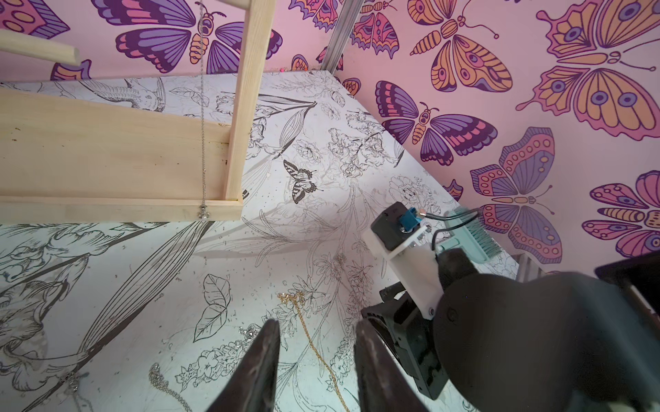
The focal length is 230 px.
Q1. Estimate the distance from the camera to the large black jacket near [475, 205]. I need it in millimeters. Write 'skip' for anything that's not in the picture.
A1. skip

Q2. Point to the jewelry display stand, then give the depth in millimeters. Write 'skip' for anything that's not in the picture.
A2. [107, 157], 301mm

